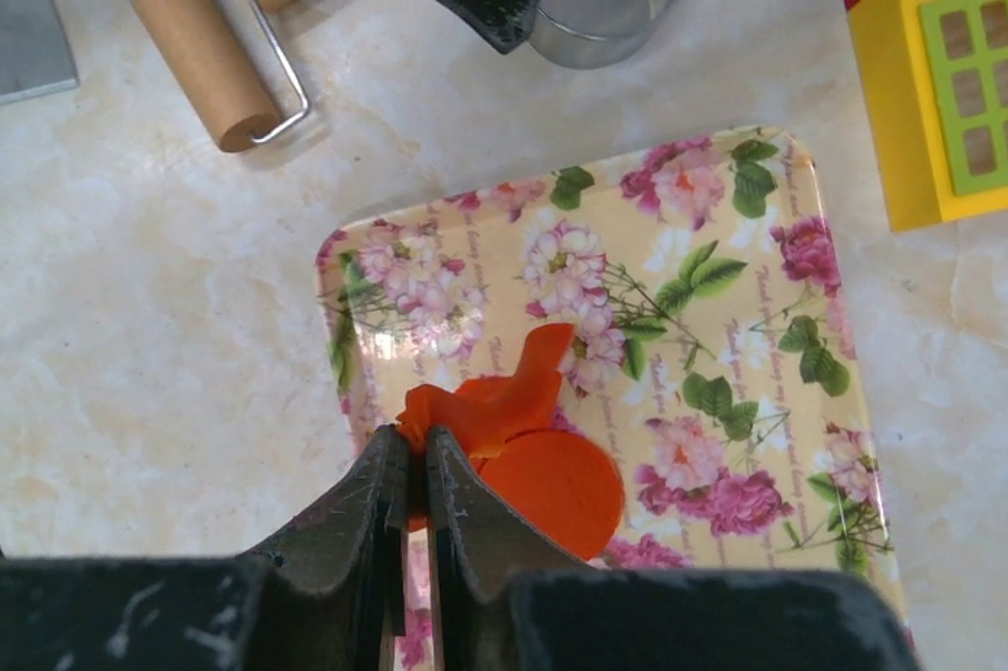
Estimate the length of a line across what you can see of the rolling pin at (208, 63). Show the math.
True span: about 3.1 cm
Opposite edges: (177, 82), (240, 45)
Span in pixels = sqrt((240 - 177)^2 + (82 - 45)^2) = 73 px
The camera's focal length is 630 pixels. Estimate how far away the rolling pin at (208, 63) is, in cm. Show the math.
Depth = focal length * true span / span in pixels = 630 * 3.1 / 73 = 26.8 cm
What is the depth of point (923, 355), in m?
0.268
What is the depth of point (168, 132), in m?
0.290
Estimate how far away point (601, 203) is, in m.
0.273
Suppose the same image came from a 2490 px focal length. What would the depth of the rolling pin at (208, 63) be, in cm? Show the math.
Depth = focal length * true span / span in pixels = 2490 * 3.1 / 73 = 105.7 cm
